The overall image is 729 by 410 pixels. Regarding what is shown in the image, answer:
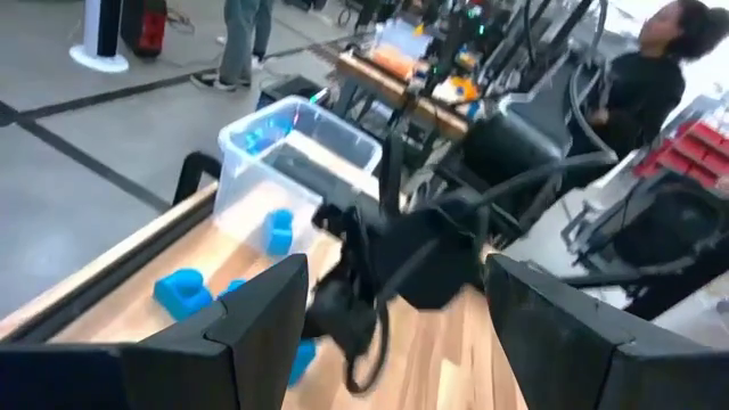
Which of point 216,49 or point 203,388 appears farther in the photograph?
point 216,49

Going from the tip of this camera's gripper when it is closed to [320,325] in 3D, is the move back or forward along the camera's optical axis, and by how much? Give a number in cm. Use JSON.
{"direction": "forward", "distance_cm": 17.0}

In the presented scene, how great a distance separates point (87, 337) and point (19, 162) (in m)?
1.65

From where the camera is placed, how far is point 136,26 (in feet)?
8.15

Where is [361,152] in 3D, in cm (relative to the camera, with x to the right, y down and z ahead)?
(-0.9, -10.1, 66.6)

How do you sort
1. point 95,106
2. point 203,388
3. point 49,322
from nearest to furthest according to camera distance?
point 203,388, point 49,322, point 95,106

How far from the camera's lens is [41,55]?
208.0 centimetres

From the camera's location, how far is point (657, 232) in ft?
5.96

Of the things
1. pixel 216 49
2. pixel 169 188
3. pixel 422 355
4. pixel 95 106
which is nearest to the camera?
pixel 422 355

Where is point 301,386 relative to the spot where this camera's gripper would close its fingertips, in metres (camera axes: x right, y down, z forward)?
(-0.085, 0.186, 0.312)

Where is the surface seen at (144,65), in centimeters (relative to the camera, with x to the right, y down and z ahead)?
(-153.2, -98.2, 251.3)

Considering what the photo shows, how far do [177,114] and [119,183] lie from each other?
0.78m

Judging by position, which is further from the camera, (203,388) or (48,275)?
(48,275)

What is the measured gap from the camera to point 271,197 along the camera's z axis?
18.81 inches

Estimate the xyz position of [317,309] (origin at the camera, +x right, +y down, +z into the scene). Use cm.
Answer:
(-3.8, 7.6, 27.9)

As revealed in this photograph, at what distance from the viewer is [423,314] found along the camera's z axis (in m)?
0.60

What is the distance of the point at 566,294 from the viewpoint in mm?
78

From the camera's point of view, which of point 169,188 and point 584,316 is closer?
point 584,316

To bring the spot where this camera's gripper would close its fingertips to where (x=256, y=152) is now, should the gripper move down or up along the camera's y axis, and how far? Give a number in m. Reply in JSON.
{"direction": "up", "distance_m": 0.107}

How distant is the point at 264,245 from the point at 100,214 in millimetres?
1334

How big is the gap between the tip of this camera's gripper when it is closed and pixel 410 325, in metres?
0.50

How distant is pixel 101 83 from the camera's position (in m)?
2.15

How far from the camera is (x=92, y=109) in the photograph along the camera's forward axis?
6.374ft

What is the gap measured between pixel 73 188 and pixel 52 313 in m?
1.51

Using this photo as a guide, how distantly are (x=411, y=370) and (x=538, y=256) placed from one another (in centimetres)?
243.2

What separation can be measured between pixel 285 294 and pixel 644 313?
0.79m

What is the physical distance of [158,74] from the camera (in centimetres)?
251.1
